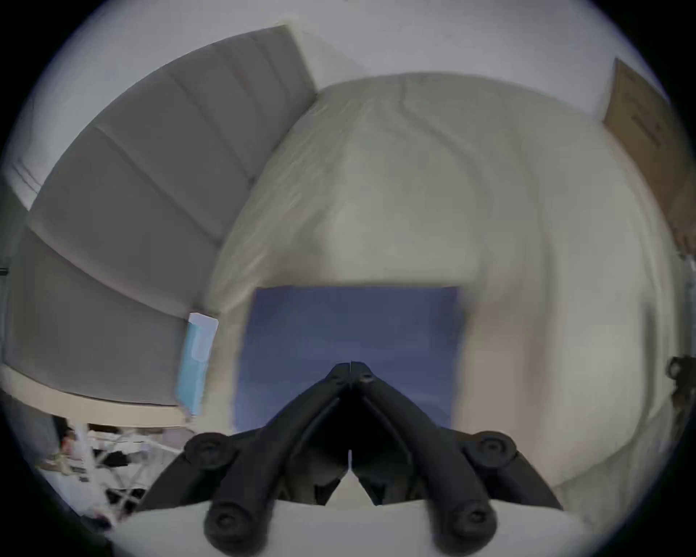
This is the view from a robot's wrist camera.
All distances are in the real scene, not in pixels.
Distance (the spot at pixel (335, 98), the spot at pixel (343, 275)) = 70 centimetres.
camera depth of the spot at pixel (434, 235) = 25 centimetres.
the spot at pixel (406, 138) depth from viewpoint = 35 centimetres.
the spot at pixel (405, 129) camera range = 36 centimetres.
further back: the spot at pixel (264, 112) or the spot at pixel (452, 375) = The spot at pixel (264, 112).
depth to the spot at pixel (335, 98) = 54 centimetres.
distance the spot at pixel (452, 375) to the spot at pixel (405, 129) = 46 centimetres.
